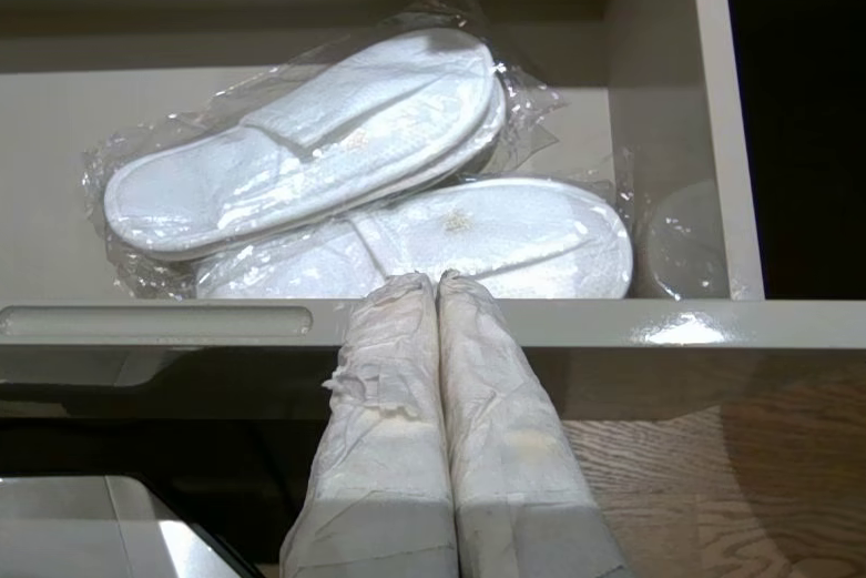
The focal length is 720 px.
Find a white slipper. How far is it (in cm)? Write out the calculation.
Position in the image: (340, 145)
Edge pixels: (111, 230), (494, 75)
Size in pixels = sqrt((494 - 111)^2 + (230 - 75)^2) = 413 px
True size ≈ 26.3 cm
Depth = focal length * true size / size in pixels = 720 * 26.3 / 413 = 45.8 cm
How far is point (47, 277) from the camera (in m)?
0.49
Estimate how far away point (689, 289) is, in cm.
36.9
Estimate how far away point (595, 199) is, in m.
0.45
